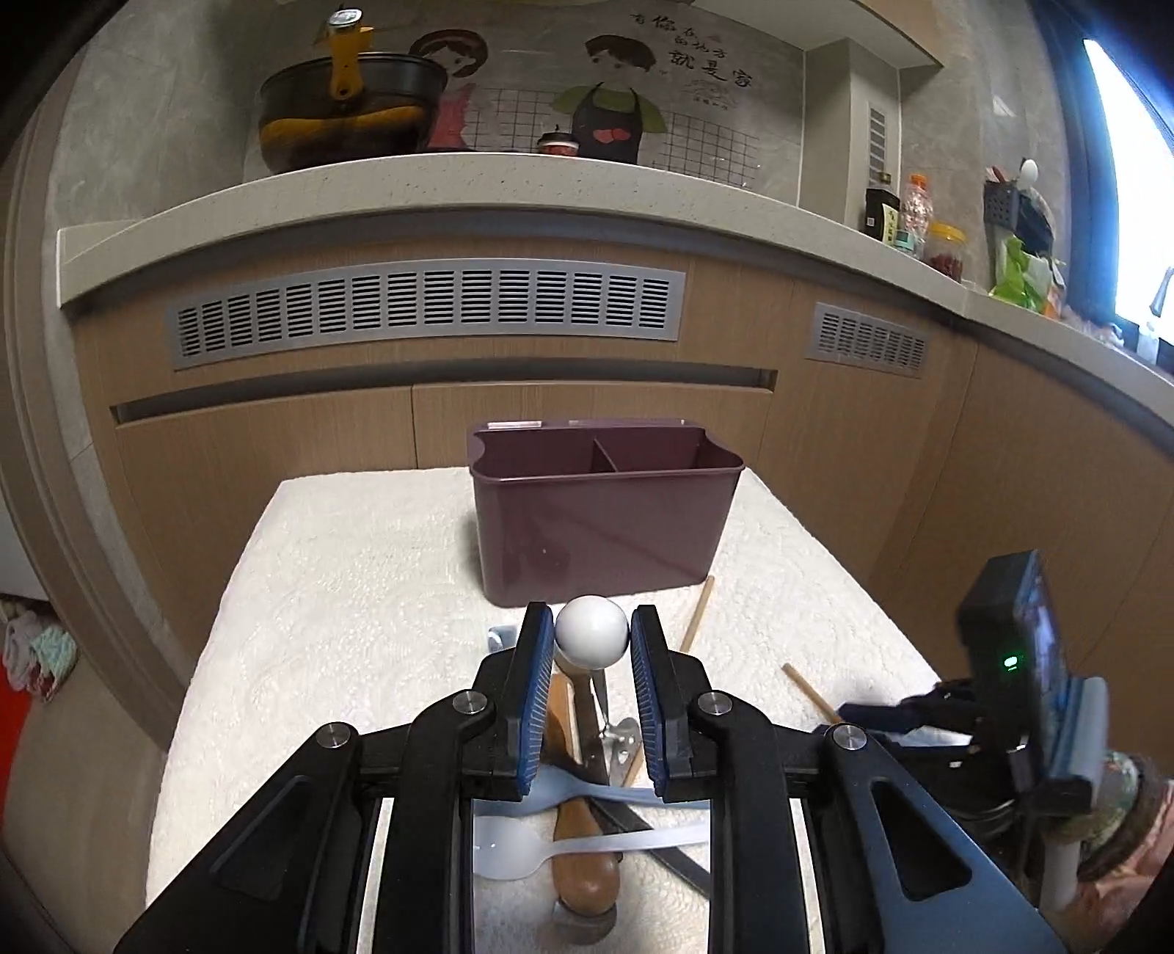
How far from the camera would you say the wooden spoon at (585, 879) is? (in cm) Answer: 14.6 cm
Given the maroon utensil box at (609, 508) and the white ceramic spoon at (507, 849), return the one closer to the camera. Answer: The white ceramic spoon
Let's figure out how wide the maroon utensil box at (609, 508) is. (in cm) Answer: 17.4 cm
